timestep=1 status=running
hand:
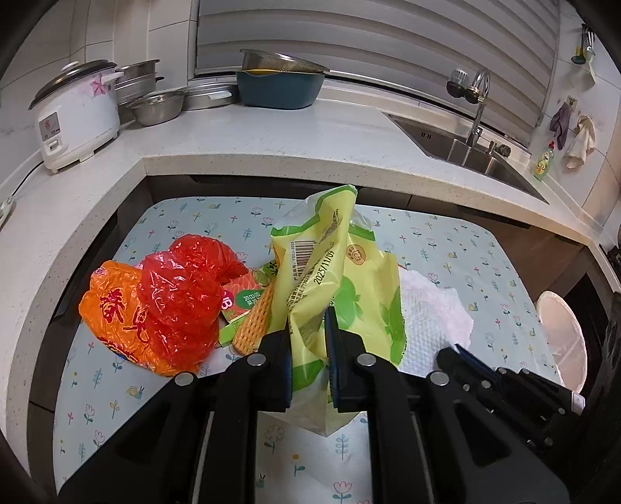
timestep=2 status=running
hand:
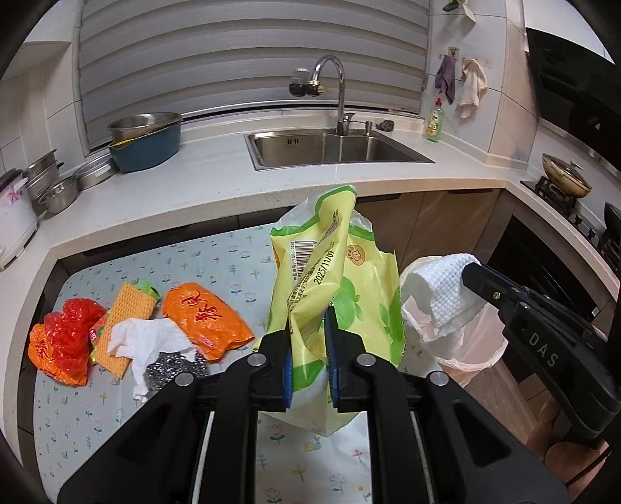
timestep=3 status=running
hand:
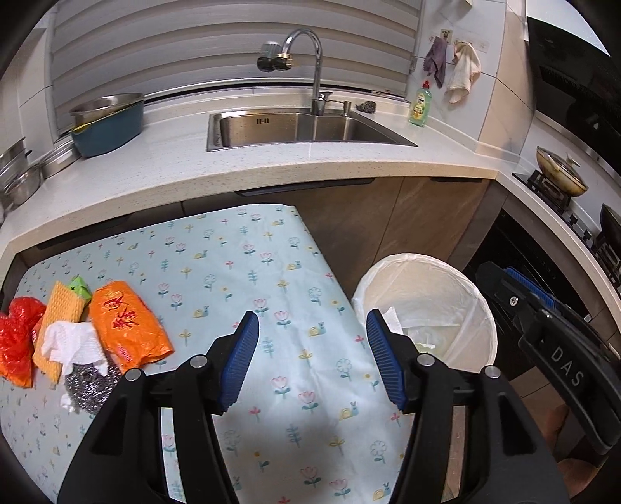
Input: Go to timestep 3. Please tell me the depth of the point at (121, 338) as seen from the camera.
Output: roughly 0.184 m
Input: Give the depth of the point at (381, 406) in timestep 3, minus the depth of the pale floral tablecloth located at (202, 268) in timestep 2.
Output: -0.189 m
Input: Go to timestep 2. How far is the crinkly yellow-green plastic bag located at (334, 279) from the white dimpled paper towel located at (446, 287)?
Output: roughly 0.093 m
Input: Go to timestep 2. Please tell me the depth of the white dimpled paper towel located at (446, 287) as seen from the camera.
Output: roughly 0.151 m
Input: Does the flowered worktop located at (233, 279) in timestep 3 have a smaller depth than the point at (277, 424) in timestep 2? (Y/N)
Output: N
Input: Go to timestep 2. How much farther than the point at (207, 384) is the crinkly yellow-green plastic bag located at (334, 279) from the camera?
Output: roughly 0.046 m
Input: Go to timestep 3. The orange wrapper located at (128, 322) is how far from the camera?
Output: roughly 0.198 m
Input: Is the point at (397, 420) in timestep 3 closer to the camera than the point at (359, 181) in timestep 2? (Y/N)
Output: Y
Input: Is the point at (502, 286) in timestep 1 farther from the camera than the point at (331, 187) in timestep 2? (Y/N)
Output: N
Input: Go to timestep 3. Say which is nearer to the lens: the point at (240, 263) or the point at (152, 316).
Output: the point at (152, 316)
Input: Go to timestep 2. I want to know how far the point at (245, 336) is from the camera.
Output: roughly 0.276 m
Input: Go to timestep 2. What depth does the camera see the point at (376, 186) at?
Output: roughly 0.527 m
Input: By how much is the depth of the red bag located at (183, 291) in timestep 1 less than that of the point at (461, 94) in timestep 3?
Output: 0.526 m
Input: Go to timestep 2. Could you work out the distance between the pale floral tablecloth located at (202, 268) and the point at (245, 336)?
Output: roughly 0.170 m
